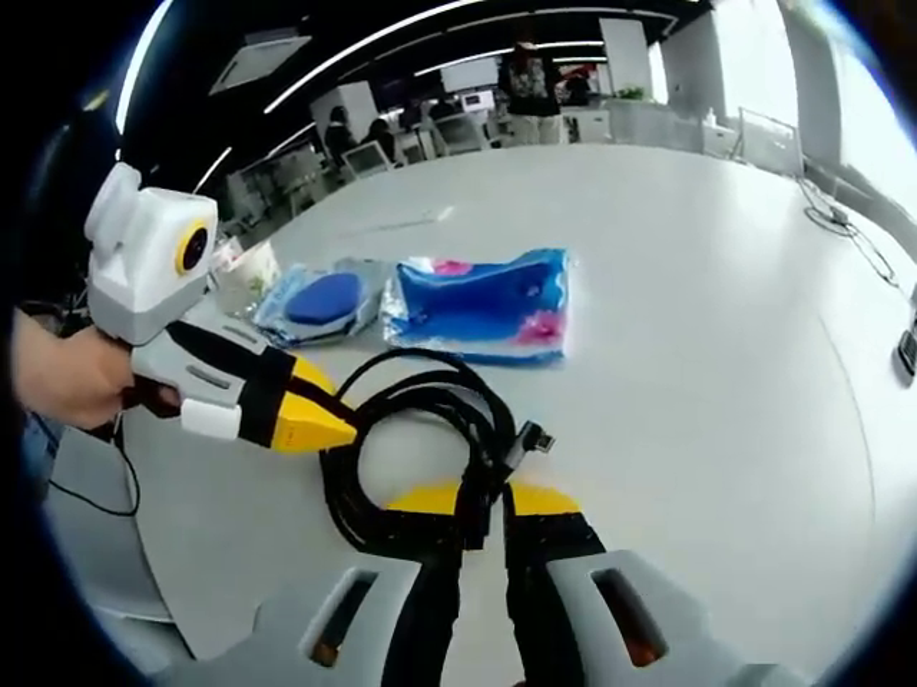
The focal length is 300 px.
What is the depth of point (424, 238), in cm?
35.8
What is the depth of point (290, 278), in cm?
33.0
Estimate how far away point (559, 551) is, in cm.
6.4
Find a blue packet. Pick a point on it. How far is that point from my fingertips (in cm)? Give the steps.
Where the fingertips would meet: at (502, 472), depth ≈ 12.8 cm
Blue packet: at (497, 314), depth ≈ 21.1 cm
Forward = object depth − fingertip depth = 21.1 − 12.8 = 8.3 cm
Right of the fingertips ≈ 0.3 cm
Down from the fingertips ≈ -8.0 cm
Distance = √(forward² + right² + down²) = √(8.3² + 0.3² + (-8.0)²) = 11.5 cm
